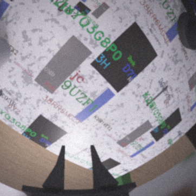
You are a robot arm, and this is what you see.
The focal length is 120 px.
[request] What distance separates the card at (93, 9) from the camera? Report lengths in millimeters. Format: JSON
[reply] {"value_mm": 159}
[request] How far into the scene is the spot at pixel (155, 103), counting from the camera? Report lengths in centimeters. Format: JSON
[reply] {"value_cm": 28}
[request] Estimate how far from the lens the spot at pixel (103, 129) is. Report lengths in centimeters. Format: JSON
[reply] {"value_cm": 29}
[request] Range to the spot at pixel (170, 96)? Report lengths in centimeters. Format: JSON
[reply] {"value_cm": 28}
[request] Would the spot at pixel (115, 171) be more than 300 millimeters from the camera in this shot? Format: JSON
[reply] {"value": true}
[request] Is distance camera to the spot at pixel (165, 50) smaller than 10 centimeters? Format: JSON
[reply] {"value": false}
